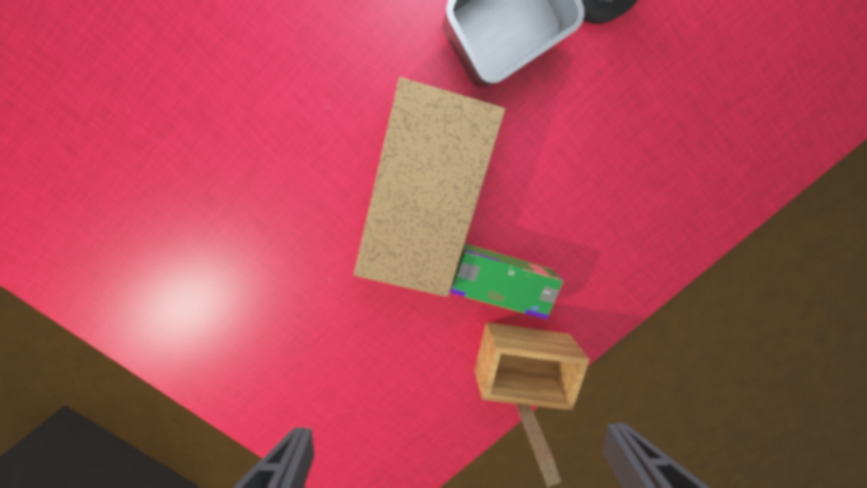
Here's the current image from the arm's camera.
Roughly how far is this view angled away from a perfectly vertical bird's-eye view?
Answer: about 17 deg
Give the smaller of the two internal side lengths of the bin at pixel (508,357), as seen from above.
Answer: about 0.064 m
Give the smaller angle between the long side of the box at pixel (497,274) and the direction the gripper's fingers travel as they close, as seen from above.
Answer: about 17 deg
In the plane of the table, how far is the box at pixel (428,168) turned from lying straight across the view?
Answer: about 75 deg
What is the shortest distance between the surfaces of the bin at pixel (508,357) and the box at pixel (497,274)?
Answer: about 0.038 m
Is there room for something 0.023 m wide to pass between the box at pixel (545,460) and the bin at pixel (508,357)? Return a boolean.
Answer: false
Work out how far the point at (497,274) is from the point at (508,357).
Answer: about 0.151 m
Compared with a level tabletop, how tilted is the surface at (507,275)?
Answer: about 0 deg
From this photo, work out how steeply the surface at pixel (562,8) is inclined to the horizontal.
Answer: about 90 deg
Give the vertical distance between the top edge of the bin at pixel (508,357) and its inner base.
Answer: about 0.056 m
